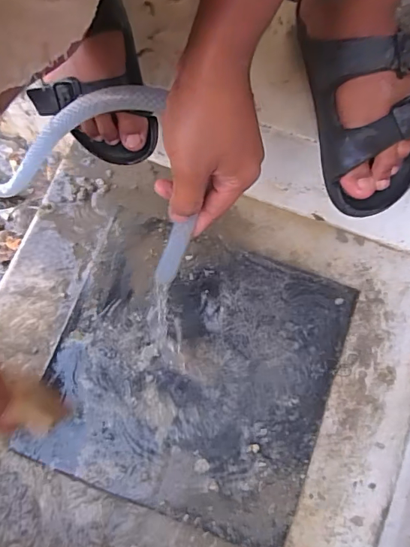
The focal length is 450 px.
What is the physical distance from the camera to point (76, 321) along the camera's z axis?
0.565m

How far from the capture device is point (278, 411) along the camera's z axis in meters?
0.542

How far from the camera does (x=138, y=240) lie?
0.599 m

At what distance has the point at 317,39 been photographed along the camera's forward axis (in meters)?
0.448

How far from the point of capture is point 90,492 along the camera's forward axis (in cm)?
51.6

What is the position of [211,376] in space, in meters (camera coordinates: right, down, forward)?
(0.008, 0.129, 0.551)

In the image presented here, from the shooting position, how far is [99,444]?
20.63 inches

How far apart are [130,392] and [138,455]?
7.5 cm

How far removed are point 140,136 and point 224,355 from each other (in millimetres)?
277

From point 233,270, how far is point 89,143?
0.236 metres

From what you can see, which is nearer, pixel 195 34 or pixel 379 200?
pixel 195 34

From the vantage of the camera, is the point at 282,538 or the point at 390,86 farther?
the point at 282,538

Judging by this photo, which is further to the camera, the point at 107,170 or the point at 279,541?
the point at 107,170

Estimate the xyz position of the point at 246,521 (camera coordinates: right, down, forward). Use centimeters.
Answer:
(4.8, 28.6, 50.8)

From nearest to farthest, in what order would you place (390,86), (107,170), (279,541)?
(390,86) < (279,541) < (107,170)

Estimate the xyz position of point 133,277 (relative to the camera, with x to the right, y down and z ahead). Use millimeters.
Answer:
(-94, 6, 581)

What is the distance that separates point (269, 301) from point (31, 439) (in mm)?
341

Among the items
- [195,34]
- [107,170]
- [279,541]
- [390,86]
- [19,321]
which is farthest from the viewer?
[107,170]

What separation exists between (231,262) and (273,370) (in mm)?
149

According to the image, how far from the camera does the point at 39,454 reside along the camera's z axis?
52.1cm

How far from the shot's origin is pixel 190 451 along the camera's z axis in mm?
525

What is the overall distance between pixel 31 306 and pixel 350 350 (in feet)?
1.357

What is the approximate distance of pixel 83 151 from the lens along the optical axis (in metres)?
0.634
